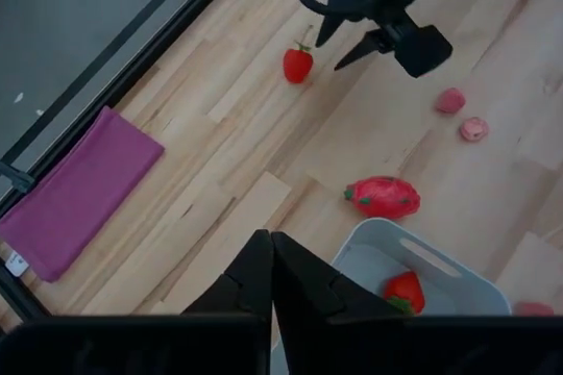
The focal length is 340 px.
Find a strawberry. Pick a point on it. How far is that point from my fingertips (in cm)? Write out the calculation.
Where the fingertips would meet: pixel (270, 249), depth ≈ 11.0 cm
Strawberry: pixel (297, 63), depth ≈ 44.4 cm
Ahead = object depth - fingertip depth = 44.4 - 11.0 = 33.4 cm
Right of the fingertips ≈ 6.7 cm
Down from the fingertips ≈ -18.7 cm
Distance = √(ahead² + right² + down²) = √(33.4² + 6.7² + (-18.7)²) = 38.9 cm
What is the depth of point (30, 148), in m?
1.589
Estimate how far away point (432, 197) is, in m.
0.391
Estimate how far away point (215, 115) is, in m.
0.473
